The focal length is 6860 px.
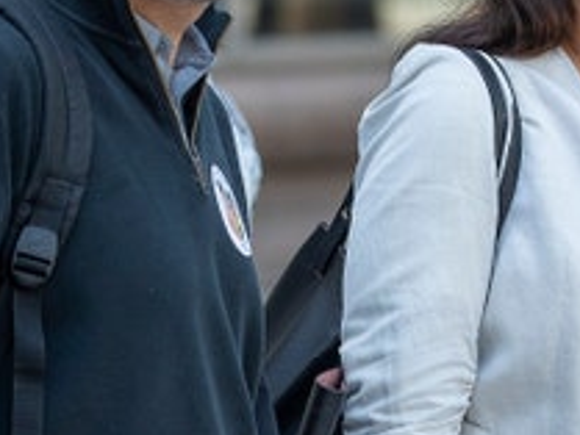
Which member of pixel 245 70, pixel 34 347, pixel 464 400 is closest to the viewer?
pixel 34 347

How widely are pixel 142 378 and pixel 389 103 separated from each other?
1699mm

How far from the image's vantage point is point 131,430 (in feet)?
19.7

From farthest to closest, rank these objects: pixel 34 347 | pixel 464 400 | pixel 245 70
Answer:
pixel 245 70 → pixel 464 400 → pixel 34 347

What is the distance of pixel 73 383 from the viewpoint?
5970 mm

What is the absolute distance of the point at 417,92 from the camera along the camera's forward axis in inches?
299

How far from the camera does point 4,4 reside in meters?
6.06

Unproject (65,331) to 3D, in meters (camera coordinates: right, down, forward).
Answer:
(-0.20, 0.10, 5.97)

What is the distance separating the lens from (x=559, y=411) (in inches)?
298

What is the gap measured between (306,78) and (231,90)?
45.0 inches

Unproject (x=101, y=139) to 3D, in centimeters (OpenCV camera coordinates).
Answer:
(-17, -7, 606)

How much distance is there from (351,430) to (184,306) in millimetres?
1521

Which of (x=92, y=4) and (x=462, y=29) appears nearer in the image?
(x=92, y=4)

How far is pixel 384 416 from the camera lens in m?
7.46

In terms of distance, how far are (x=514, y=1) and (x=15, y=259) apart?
2.18m

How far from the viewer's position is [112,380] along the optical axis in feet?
19.7

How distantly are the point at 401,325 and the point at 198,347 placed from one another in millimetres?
1376

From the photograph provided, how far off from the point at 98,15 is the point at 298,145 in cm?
2471

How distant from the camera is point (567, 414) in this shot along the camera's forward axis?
7546 millimetres

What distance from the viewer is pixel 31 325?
232 inches

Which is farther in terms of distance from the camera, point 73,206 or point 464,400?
point 464,400

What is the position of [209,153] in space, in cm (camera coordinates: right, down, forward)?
(-8, -6, 657)

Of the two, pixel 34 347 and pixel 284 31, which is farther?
pixel 284 31
